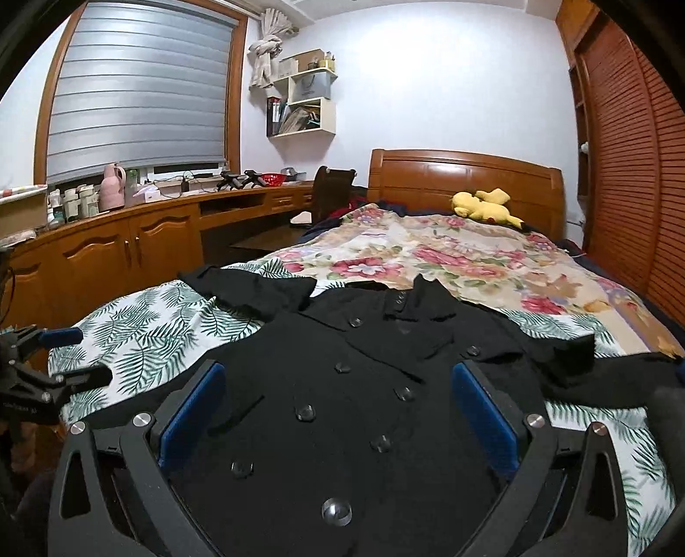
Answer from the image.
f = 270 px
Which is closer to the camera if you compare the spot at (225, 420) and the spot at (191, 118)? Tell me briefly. Going with the spot at (225, 420).
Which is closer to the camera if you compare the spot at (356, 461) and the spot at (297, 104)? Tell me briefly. Going with the spot at (356, 461).
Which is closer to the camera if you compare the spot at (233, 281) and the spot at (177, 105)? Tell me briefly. Going with the spot at (233, 281).
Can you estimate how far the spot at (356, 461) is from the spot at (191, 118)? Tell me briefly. That's roughly 190.7 cm.
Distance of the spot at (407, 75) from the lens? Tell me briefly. 152.2 cm from the camera.
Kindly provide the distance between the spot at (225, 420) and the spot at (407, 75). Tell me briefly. About 218.4 cm.
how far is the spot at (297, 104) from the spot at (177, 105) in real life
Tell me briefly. It's about 92.0 cm.
